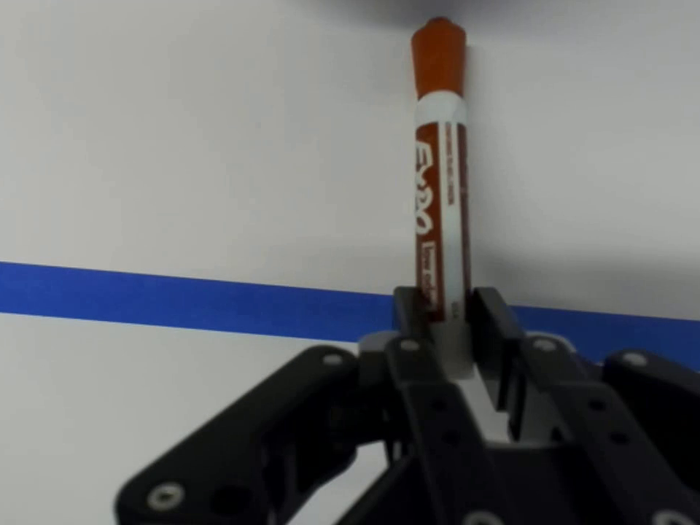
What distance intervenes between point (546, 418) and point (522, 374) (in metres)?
0.018

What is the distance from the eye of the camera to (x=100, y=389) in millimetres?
244

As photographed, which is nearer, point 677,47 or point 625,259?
point 677,47

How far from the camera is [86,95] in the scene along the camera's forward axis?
0.659 ft

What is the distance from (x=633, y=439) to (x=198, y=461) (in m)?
0.072

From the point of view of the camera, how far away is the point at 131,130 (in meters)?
0.205

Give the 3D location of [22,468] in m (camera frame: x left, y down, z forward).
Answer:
(0.161, 0.101, 0.260)

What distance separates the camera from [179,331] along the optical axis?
0.234 meters

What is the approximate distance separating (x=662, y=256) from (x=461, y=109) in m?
0.110

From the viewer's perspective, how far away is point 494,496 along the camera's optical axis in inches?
2.89

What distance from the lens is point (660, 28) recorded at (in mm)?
190

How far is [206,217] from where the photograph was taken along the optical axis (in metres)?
0.216

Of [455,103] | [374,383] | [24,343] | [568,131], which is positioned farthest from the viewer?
[24,343]

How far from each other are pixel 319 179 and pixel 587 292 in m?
0.121

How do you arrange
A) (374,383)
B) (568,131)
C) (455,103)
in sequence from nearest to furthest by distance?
(374,383)
(455,103)
(568,131)

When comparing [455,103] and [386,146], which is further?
[386,146]

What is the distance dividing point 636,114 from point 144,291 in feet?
0.682

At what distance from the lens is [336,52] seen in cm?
19.4

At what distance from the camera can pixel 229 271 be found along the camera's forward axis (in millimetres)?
224

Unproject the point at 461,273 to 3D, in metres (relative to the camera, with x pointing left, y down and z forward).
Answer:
(-0.035, 0.004, 0.169)

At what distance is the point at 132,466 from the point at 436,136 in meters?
0.212

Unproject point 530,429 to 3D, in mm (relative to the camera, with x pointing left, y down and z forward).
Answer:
(-40, 37, 118)
